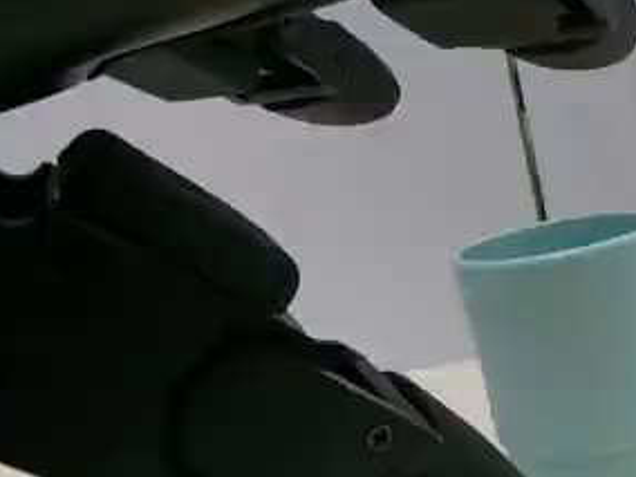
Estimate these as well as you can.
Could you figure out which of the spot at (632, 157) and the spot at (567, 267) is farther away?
spot at (632, 157)
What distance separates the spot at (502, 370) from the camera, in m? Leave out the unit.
0.298
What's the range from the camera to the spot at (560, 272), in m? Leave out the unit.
0.275
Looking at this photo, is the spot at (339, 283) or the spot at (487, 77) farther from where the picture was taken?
spot at (339, 283)
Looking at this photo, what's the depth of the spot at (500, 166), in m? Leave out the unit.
0.496
